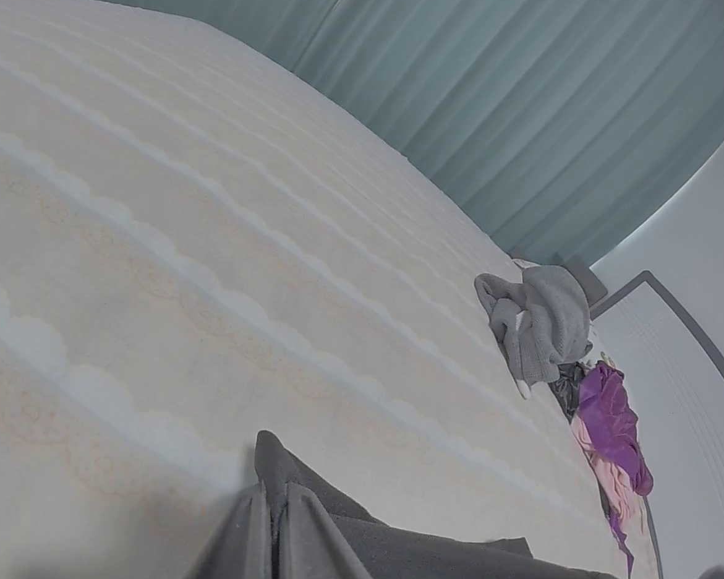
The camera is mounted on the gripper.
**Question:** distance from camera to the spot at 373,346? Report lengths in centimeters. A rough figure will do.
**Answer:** About 21 centimeters.

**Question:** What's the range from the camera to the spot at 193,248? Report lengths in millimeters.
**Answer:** I'd estimate 151 millimeters.

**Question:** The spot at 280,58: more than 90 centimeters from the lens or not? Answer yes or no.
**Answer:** yes

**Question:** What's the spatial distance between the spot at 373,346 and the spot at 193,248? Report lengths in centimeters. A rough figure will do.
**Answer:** Straight line: 12 centimeters.

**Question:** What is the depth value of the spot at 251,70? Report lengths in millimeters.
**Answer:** Its depth is about 607 millimeters.

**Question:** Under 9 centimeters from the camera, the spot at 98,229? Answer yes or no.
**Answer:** no

